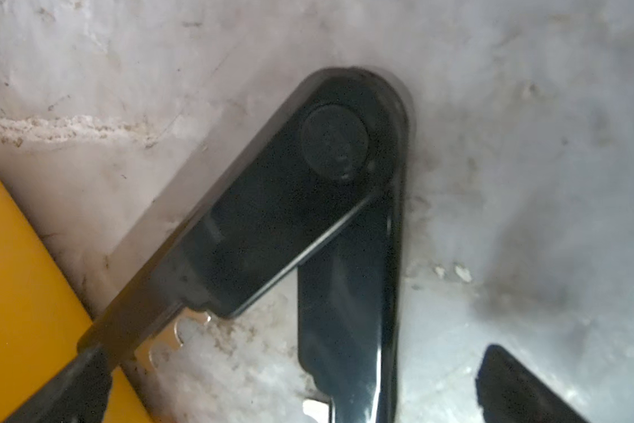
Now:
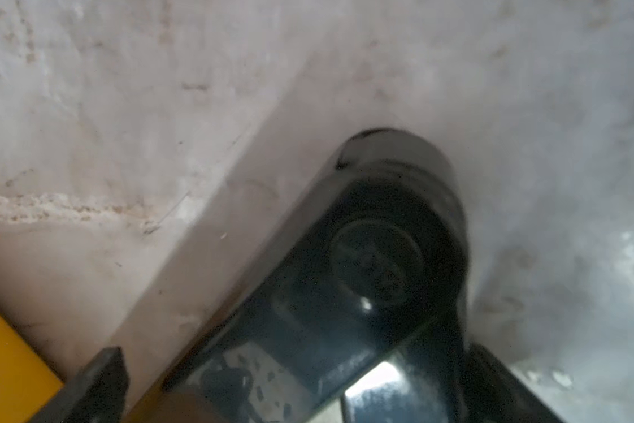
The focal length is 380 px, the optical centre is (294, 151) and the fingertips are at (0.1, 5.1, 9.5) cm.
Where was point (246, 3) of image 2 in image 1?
out of view
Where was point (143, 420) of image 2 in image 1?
[129, 301]
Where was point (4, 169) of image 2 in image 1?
[48, 96]
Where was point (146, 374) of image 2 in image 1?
[132, 272]
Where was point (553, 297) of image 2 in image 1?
[453, 196]
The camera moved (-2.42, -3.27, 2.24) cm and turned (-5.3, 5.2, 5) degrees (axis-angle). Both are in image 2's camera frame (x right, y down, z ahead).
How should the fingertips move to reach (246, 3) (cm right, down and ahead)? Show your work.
In image 1: out of view, so can't triangulate
Depth by eye ≈ 8.9 cm
Right of the camera ≈ -1.1 cm
Down from the camera ≈ -3.2 cm
Offset = (right, down, depth) - fingertips = (-1.1, -3.2, 8.9) - (0.1, 5.1, 9.5) = (-1.2, -8.3, -0.6) cm
Would the fingertips close on that exact spot? no
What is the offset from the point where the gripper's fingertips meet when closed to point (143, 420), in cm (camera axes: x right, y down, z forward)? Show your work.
In image 1: (129, 301)
Lens distortion: small
Corrected for the turn = (129, 301) rotated by (5.3, -5.2, -5) degrees = (105, 282)
Parallax in y = 282 - 420 = -138 px
Pixels from centre = 282 - 151 = 131 px
Depth = (focal length × move down - pixels from centre × move ahead) / parallax = (380 × (-3.27) - 131 × 2.24) / (-138) = (-1242.6 - 293.44) / (-138) = -1536.04 / (-138) = 11.1 cm
Right of the camera ≈ -4.4 cm
Down from the camera ≈ 7.3 cm
Offset = (right, down, depth) - fingertips = (-4.4, 7.3, 11.1) - (0.1, 5.1, 9.5) = (-4.5, 2.2, 1.6) cm
Would the fingertips close on that exact spot? no
